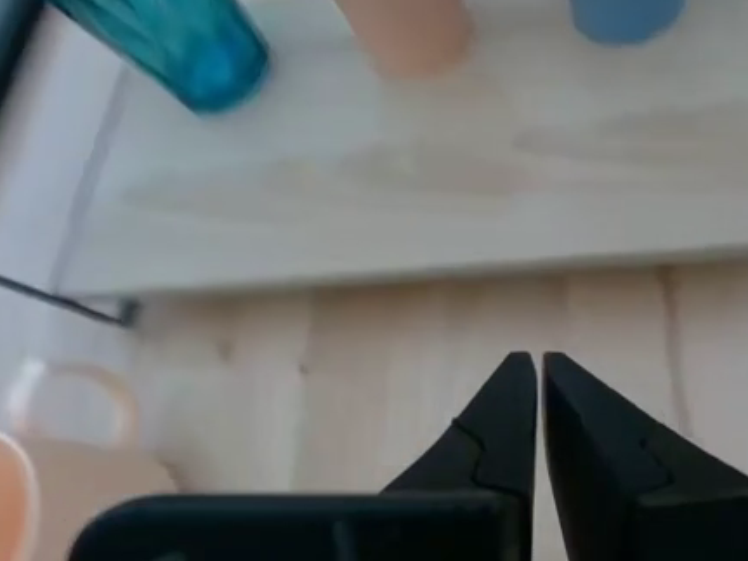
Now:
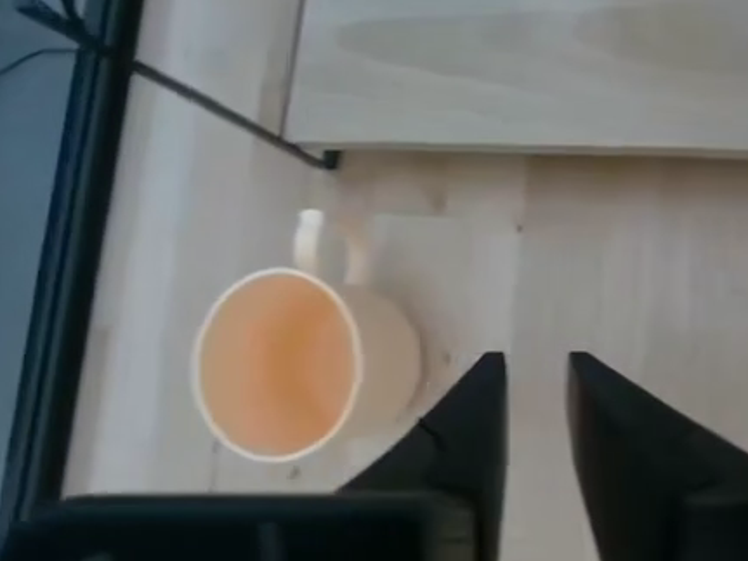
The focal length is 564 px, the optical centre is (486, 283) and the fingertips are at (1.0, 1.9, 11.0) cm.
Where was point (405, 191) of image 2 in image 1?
[194, 343]
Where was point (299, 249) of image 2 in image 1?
[12, 403]
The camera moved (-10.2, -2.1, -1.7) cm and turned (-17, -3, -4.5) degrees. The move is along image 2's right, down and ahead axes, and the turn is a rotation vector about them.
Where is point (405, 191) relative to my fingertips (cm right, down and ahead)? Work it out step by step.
Match in image 1: (194, 343)
Lens distortion: small
With the camera's turn undone = (194, 343) rotated by (17, 3, 4.5) degrees = (228, 153)
Disparity in x = 228 − 405 = -177 px
Pixels from centre = 228 − 486 = -258 px
Depth = (focal length × move right − pixels from centre × move ahead) ÷ disparity = (564 × (-10.2) − (-258) × (-1.7)) ÷ (-177) = (-5752.8 − 438.6) ÷ (-177) = -6191.4 ÷ (-177) = 35.0 cm
Right of the camera = (x − centre x) × depth ÷ focal length = (405 − 486) × 35.0 ÷ 564 = -5.0 cm
Down from the camera = (y − centre y) × depth ÷ focal length = (191 − 283) × 35.0 ÷ 564 = -5.7 cm
Offset = (right, down, depth) − fingertips = (-5.0, -5.7, 35.0) − (1.0, 1.9, 11.0) = (-6.0, -7.6, 24.0) cm
Between the fingers? no
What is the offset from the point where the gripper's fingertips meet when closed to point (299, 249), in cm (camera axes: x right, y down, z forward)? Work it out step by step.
Match in image 1: (12, 403)
Lens distortion: small
With the camera's turn undone = (12, 403) rotated by (17, 3, 4.5) degrees = (63, 198)
Disparity in x = 63 − 299 = -236 px
Pixels from centre = 63 − 486 = -423 px
Depth = (focal length × move right − pixels from centre × move ahead) ÷ disparity = (564 × (-10.2) − (-423) × (-1.7)) ÷ (-236) = (-5752.8 − 719.1) ÷ (-236) = -6471.9 ÷ (-236) = 27.4 cm
Right of the camera = (x − centre x) × depth ÷ focal length = (299 − 486) × 27.4 ÷ 564 = -9.1 cm
Down from the camera = (y − centre y) × depth ÷ focal length = (249 − 283) × 27.4 ÷ 564 = -1.7 cm
Offset = (right, down, depth) − fingertips = (-9.1, -1.7, 27.4) − (1.0, 1.9, 11.0) = (-10.1, -3.6, 16.4) cm
Between the fingers? no
